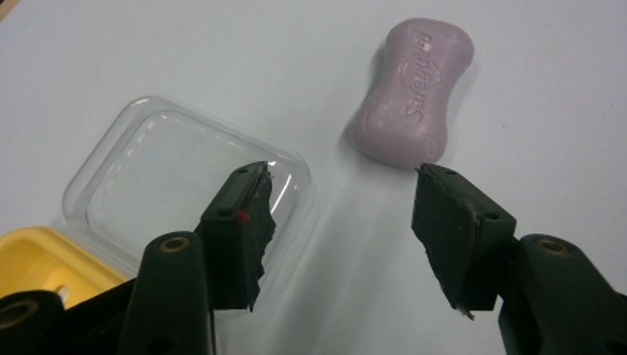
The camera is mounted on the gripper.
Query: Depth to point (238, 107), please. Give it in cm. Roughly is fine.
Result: 21
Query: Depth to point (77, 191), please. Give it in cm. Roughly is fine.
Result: 21
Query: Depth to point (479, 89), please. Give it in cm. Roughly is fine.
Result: 20
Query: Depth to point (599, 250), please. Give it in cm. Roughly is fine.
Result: 16
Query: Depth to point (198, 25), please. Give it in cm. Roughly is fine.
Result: 24
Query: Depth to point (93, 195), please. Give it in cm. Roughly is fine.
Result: 20
